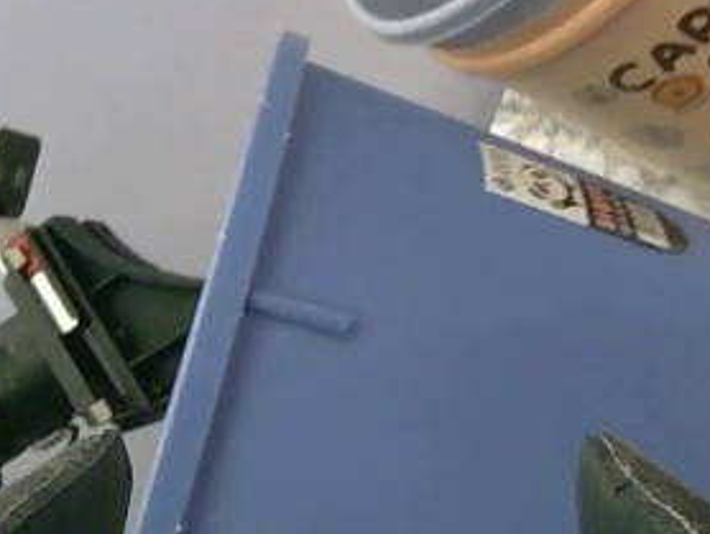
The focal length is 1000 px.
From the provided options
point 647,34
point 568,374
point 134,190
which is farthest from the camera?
point 134,190

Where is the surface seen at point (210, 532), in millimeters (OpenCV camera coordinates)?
(-34, 62, 233)

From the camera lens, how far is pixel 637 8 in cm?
40.1

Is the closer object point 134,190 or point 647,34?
point 647,34

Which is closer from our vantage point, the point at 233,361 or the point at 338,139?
the point at 233,361

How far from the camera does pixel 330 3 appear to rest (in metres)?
0.838

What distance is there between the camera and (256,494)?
0.235 metres

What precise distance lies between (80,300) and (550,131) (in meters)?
0.459

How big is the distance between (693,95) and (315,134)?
24.2 cm

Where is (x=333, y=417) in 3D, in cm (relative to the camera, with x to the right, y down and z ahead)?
(-0.5, 3.7, 24.2)

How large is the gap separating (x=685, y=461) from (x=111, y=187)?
59.7 centimetres

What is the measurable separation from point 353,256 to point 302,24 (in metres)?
0.608

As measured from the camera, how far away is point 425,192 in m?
0.274

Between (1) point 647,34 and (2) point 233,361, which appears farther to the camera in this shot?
(1) point 647,34

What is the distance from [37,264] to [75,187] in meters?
0.336

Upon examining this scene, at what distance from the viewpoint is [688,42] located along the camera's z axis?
417 millimetres

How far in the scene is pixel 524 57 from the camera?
1.403 ft

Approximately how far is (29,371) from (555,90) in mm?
270

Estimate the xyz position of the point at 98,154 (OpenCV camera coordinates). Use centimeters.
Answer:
(-19.5, -8.5, 77.4)

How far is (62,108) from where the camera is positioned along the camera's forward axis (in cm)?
75.7

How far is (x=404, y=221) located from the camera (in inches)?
10.48

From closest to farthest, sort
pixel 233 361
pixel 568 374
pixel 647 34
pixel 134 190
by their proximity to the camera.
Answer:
pixel 233 361 < pixel 568 374 < pixel 647 34 < pixel 134 190

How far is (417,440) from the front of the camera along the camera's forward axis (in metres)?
0.245
